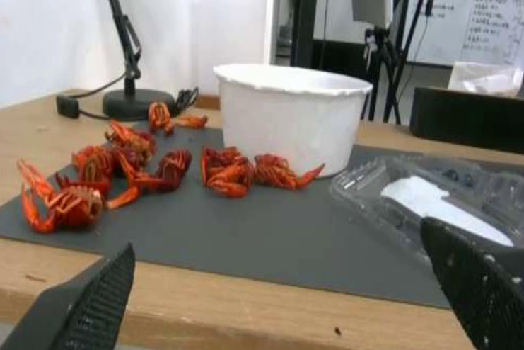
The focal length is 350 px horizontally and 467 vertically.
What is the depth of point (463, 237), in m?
0.10
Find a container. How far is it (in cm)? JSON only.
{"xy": [293, 113], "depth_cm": 40.8}
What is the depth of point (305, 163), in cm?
43.7
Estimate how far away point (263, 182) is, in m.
0.43
